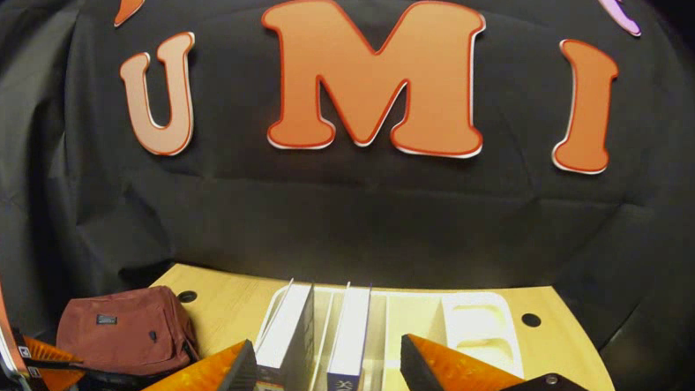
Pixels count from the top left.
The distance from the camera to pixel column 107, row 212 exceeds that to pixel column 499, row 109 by 15.1 cm.
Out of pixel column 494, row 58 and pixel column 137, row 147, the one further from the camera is pixel column 137, row 147.
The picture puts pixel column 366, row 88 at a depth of 43.1 cm.
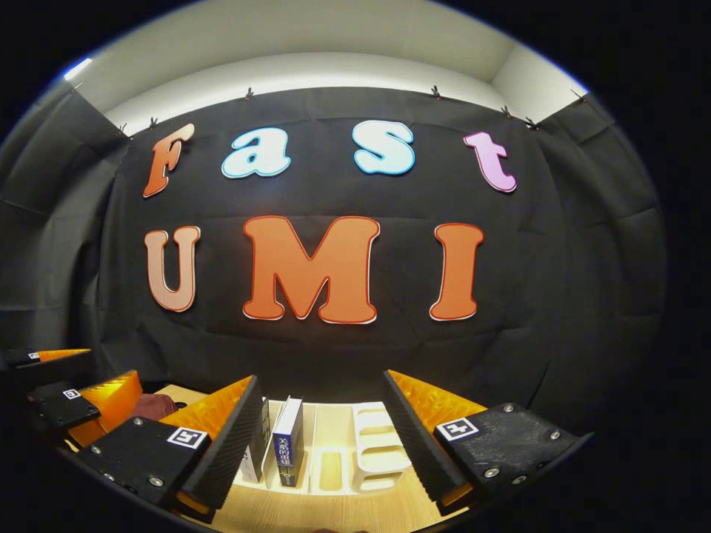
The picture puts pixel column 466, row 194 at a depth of 60.8 cm.
